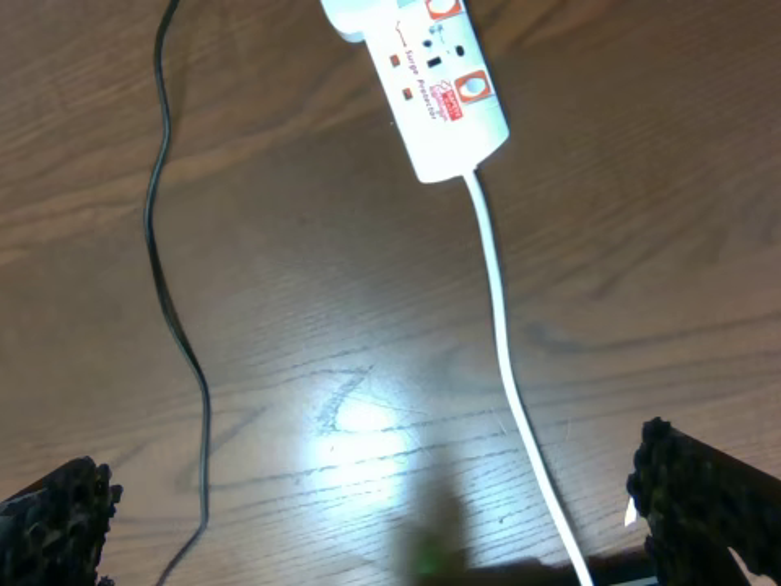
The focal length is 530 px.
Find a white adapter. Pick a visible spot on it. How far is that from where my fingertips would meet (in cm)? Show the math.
Where the fingertips would meet: pixel (348, 484), depth ≈ 9.5 cm
White adapter: pixel (414, 31), depth ≈ 32.7 cm
Forward = object depth − fingertip depth = 32.7 − 9.5 = 23.2 cm
Right of the fingertips ≈ 4.0 cm
Down from the fingertips ≈ -19.6 cm
Straight-line distance = √(forward² + right² + down²) = √(23.2² + 4.0² + (-19.6)²) = 30.6 cm
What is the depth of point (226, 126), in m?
0.381
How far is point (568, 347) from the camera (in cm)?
37.9
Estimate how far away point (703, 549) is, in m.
0.076
